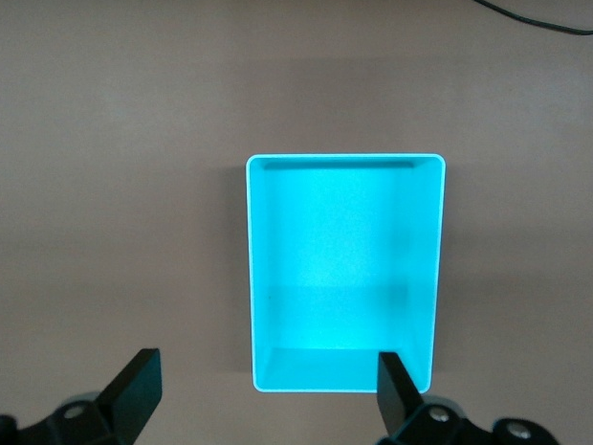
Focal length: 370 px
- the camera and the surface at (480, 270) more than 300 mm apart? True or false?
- True.
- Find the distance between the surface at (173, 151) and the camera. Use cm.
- Approximately 55.3 cm.
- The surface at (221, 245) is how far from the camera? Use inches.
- That's 22.6 in.
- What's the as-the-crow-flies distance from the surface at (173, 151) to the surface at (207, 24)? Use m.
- I'd say 0.186 m.
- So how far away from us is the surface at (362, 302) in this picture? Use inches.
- The surface at (362, 302) sits about 22.7 in away.
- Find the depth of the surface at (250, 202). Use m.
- 0.465 m.
